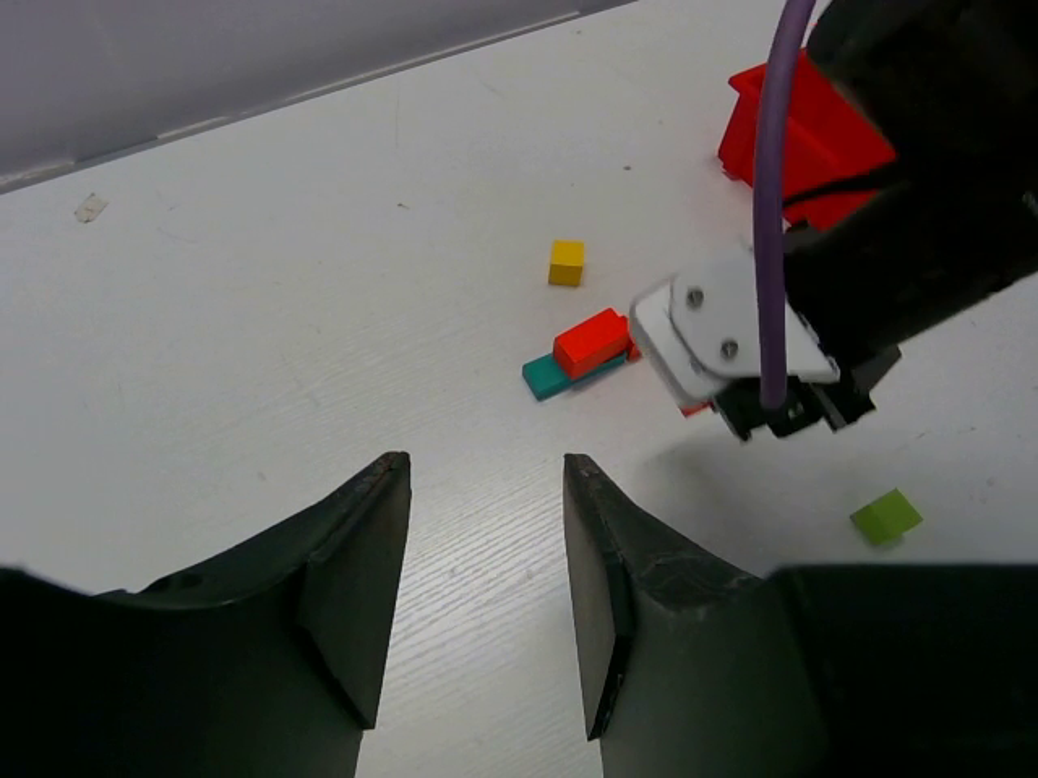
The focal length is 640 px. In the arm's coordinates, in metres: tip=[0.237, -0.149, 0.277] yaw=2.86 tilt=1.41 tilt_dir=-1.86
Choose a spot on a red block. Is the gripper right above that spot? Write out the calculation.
Red block: at (586, 347)
Spot straight below the gripper: (474, 645)
Error right in the picture ~ 0.071 m
Error up in the picture ~ 0.190 m
Picture right, in the arm's axes = (cos(yaw), sin(yaw)) = (cos(2.86), sin(2.86)) = (-0.961, 0.278)
Picture up, in the arm's axes = (-sin(yaw), cos(yaw)) = (-0.278, -0.961)
Move = error right * picture right + error up * picture up = 0.071 * (-0.961, 0.278) + 0.190 * (-0.278, -0.961) = (-0.121, -0.163) m
Goal = tip + move = (0.237, -0.149) + (-0.121, -0.163) = (0.116, -0.312) m
Length of the move = sqrt((-0.121)**2 + (-0.163)**2) = 0.203 m
Lined up (within 0.02 m)? 0.203 >= 0.02, so no
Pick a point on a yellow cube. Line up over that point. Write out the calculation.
Yellow cube: at (568, 252)
Spot straight below the gripper: (474, 645)
Error right in the picture ~ 0.064 m
Error up in the picture ~ 0.287 m
Picture right, in the arm's axes = (cos(yaw), sin(yaw)) = (cos(2.86), sin(2.86)) = (-0.961, 0.278)
Picture up, in the arm's axes = (-sin(yaw), cos(yaw)) = (-0.278, -0.961)
Move = error right * picture right + error up * picture up = 0.064 * (-0.961, 0.278) + 0.287 * (-0.278, -0.961) = (-0.141, -0.258) m
Goal = tip + move = (0.237, -0.149) + (-0.141, -0.258) = (0.096, -0.407) m
Length of the move = sqrt((-0.141)**2 + (-0.258)**2) = 0.294 m
Already lined up (within 0.02 m)? 0.294 >= 0.02, so no
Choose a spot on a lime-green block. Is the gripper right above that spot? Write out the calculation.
Lime-green block: at (884, 519)
Spot straight below the gripper: (474, 645)
Error right in the picture ~ 0.258 m
Error up in the picture ~ 0.075 m
Picture right, in the arm's axes = (cos(yaw), sin(yaw)) = (cos(2.86), sin(2.86)) = (-0.961, 0.278)
Picture up, in the arm's axes = (-sin(yaw), cos(yaw)) = (-0.278, -0.961)
Move = error right * picture right + error up * picture up = 0.258 * (-0.961, 0.278) + 0.075 * (-0.278, -0.961) = (-0.269, 0.000) m
Goal = tip + move = (0.237, -0.149) + (-0.269, 0.000) = (-0.032, -0.149) m
Length of the move = sqrt((-0.269)**2 + 0.000**2) = 0.269 m
Lined up (within 0.02 m)? 0.269 >= 0.02, so no
